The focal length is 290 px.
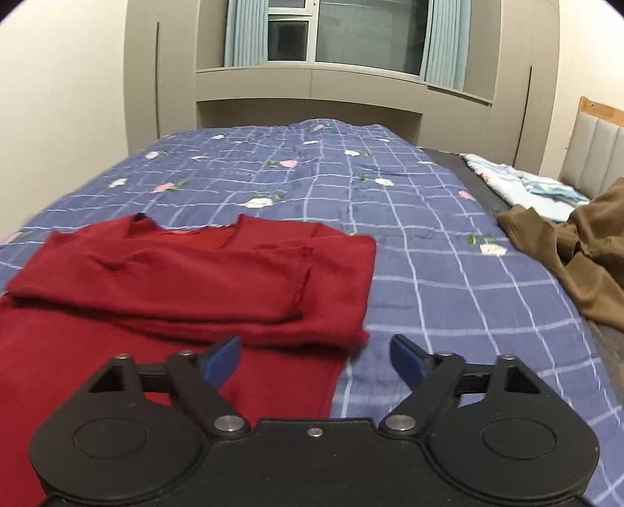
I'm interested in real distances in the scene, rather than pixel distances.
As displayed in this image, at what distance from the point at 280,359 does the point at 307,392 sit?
3.2cm

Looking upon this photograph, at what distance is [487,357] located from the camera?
206 millimetres

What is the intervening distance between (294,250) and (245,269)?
0.051m

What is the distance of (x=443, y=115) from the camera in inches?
57.20

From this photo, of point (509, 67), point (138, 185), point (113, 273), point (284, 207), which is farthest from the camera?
point (509, 67)

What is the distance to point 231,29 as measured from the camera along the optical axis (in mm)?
1464

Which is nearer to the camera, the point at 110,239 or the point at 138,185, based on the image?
the point at 110,239

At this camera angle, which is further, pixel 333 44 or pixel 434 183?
pixel 333 44

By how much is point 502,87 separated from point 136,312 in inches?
81.66

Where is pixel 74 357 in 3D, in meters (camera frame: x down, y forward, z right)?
(0.072, 0.168, -0.196)

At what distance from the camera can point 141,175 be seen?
0.568 metres

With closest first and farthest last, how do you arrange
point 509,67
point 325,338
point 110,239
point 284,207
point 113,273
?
point 325,338, point 113,273, point 110,239, point 284,207, point 509,67

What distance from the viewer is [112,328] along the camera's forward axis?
8.07 inches

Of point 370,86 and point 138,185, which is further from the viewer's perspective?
point 370,86

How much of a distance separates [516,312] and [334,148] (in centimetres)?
67.3

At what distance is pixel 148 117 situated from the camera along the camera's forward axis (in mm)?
1447

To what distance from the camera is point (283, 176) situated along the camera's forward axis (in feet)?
1.871

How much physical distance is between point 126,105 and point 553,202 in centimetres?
230.9

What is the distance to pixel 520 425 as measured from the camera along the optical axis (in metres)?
0.047

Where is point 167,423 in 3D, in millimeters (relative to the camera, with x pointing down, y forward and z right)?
(34, 51, -32)

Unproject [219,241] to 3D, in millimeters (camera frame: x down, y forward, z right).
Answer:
(-34, 349, -120)

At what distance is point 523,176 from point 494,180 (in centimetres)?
21.8

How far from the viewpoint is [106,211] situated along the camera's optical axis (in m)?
0.407
